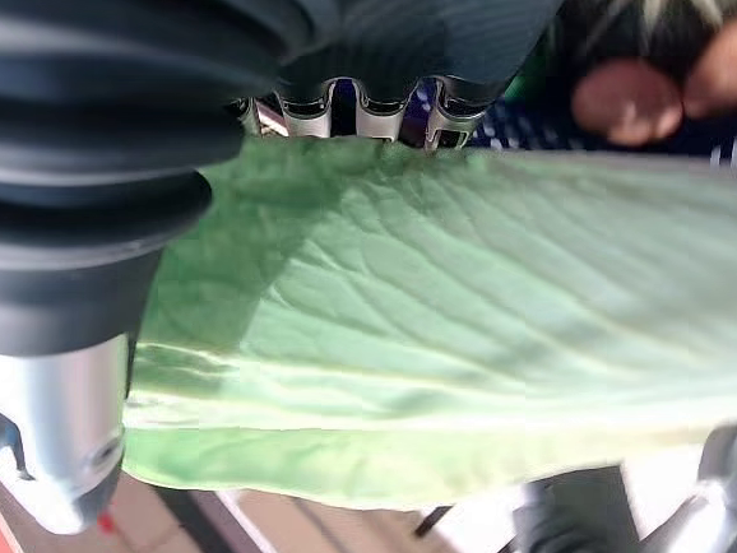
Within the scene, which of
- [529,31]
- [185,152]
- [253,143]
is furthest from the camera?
[253,143]

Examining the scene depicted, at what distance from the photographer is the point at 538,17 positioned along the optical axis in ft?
0.26

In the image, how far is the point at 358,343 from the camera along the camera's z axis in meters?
0.09

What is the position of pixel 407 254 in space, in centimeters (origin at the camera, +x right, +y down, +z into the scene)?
(0.9, -0.5, 9.3)

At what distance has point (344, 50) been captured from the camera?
0.08m

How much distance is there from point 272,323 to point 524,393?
0.191 feet

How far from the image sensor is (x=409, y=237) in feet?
0.31

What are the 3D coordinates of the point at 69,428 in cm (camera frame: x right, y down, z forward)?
(-5.0, 2.5, 6.3)

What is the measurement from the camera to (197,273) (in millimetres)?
92

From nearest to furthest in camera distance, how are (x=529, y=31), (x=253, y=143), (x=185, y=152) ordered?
(x=185, y=152) → (x=529, y=31) → (x=253, y=143)

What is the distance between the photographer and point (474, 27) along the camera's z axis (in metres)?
0.08

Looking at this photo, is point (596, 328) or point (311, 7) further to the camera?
point (596, 328)

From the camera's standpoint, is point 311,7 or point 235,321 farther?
point 235,321

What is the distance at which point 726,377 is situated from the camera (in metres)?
0.10

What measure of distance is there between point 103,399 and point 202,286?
1.27 inches

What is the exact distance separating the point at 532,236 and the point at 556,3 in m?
0.04

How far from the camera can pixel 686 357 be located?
0.10 meters

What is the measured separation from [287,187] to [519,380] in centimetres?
6.9

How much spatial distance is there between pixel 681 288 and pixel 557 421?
1.65 inches

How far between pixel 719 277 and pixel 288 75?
107 mm

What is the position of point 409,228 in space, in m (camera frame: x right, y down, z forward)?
(0.009, -0.011, 0.095)

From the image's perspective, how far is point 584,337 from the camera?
9.2 centimetres
